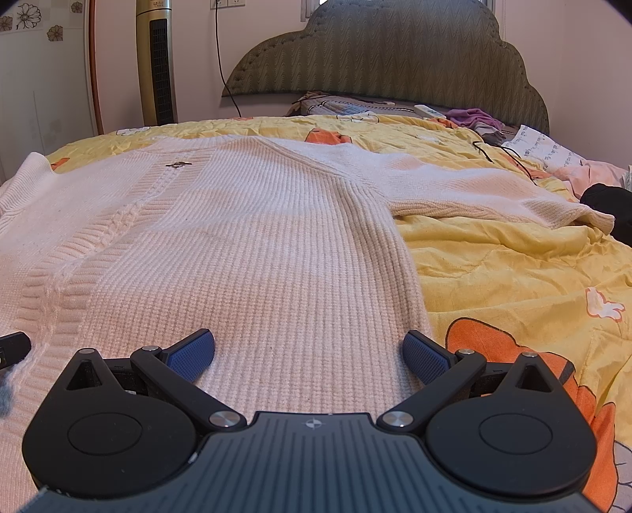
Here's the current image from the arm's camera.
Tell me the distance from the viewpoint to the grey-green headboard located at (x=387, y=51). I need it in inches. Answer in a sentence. The grey-green headboard located at (x=387, y=51) sits about 43.5 inches away.
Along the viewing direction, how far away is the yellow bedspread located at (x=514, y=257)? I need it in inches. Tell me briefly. 8.2 inches, roughly.
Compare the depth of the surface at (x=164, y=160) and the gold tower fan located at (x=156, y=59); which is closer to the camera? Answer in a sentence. The surface at (x=164, y=160) is nearer.
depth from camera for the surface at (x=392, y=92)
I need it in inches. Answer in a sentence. I'd say 49.1 inches.
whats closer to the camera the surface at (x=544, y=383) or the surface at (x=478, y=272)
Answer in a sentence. It looks like the surface at (x=544, y=383) is nearer.
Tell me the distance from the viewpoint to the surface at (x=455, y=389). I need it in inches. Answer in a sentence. It's roughly 2.6 inches from the lens.
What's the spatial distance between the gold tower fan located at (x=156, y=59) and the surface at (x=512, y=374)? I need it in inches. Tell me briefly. Just about 43.4 inches.
